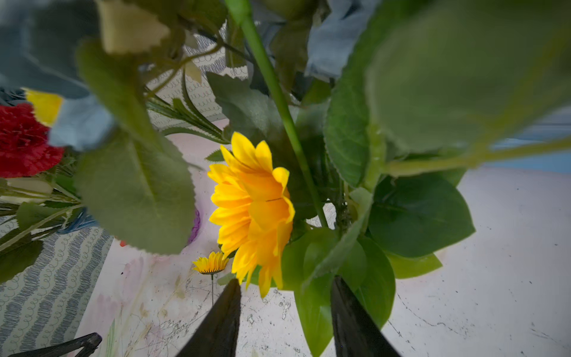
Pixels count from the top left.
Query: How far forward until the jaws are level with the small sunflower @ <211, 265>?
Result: About 8.0 in
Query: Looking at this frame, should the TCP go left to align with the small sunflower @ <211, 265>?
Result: Yes
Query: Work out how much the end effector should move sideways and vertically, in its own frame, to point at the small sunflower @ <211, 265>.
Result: 5.4 in to the left, then 8.8 in down
